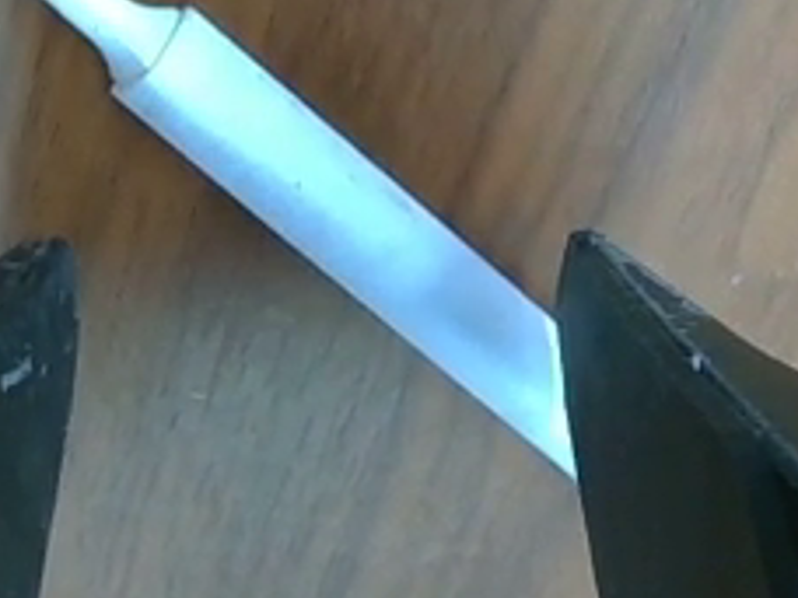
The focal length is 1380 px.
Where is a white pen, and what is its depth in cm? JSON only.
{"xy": [183, 78], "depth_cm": 15.0}
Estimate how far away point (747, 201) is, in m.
0.17
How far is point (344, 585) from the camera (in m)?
0.18
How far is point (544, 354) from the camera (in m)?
0.17
